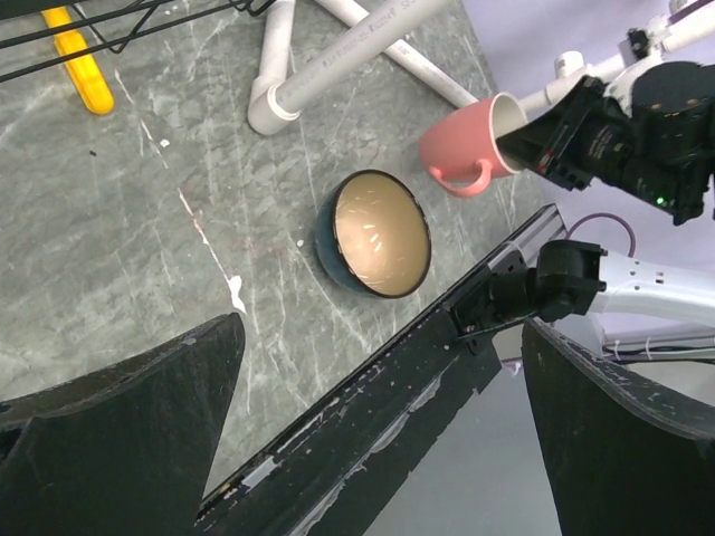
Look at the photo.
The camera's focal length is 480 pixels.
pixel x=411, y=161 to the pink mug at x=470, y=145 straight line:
13.5 cm
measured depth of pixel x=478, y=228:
67.0 cm
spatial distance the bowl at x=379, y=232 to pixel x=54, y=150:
29.0 cm
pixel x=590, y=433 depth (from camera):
9.0 cm
